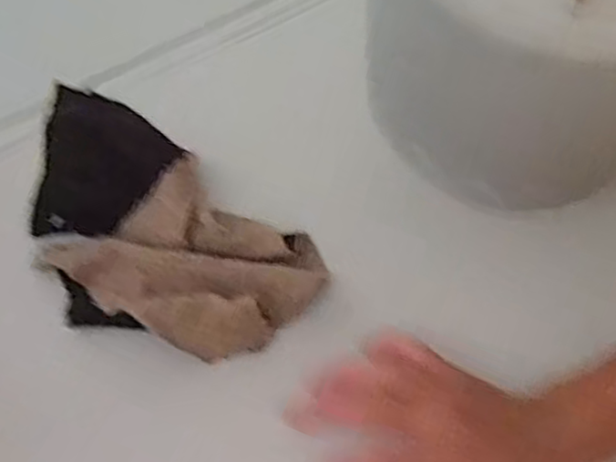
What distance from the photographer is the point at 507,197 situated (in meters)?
0.48

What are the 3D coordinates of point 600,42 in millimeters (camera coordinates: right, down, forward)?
(129, -83, 301)

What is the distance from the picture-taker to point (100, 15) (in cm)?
112.3

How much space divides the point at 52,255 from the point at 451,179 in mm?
270

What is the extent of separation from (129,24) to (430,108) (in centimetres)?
81.9

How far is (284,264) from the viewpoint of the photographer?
0.46 m

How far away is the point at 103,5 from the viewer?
111.8 centimetres

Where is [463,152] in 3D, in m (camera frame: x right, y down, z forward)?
(0.102, -0.052, 0.459)

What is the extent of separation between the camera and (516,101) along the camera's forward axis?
42.4 centimetres

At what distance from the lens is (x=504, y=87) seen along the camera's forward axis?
41.9cm

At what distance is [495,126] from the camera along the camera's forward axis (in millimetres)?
440

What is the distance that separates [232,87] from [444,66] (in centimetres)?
19.5

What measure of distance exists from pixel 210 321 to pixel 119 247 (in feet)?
0.26

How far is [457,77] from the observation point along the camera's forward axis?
42.3cm

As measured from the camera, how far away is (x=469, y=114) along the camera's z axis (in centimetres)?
43.9

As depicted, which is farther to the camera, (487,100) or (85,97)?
(85,97)

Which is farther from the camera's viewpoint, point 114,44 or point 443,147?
point 114,44

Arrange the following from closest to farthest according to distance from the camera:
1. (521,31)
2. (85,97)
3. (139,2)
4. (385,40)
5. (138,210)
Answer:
(521,31)
(385,40)
(138,210)
(85,97)
(139,2)

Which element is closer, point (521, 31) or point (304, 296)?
point (521, 31)

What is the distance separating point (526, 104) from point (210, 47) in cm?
25.4

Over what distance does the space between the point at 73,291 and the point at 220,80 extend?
0.650ft

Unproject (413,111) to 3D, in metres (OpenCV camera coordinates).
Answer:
(0.068, -0.077, 0.449)

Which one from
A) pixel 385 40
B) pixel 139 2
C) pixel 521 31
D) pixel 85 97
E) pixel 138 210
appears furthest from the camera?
pixel 139 2
